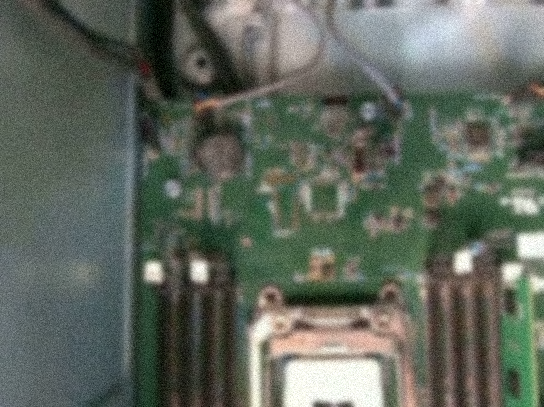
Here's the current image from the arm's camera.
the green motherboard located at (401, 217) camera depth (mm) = 209
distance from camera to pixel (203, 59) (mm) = 250
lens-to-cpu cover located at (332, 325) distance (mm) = 201
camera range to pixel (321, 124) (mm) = 221
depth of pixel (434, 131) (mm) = 214
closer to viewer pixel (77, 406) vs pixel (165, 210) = pixel (77, 406)
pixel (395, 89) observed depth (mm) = 200
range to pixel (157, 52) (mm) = 246
